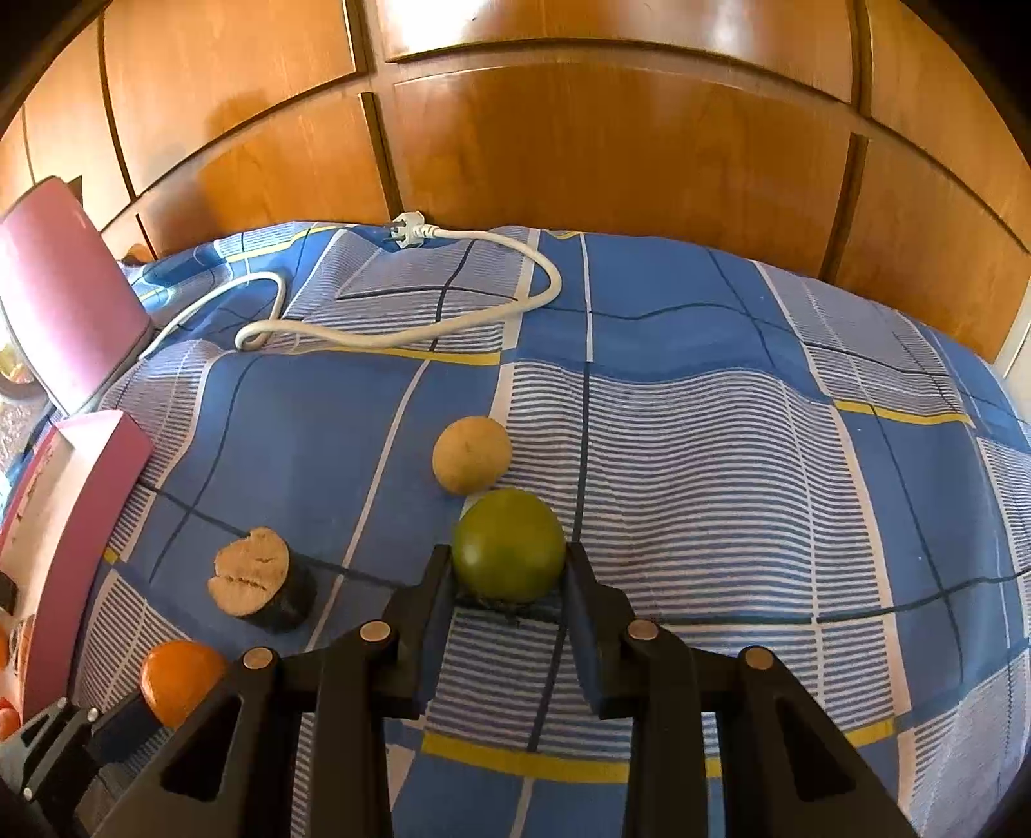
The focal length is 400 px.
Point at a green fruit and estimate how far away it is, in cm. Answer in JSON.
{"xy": [510, 539], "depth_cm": 10.1}
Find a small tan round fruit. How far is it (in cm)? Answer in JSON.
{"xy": [474, 449], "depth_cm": 13.1}
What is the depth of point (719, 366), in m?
0.161
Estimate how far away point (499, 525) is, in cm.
10.4
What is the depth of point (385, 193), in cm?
27.4
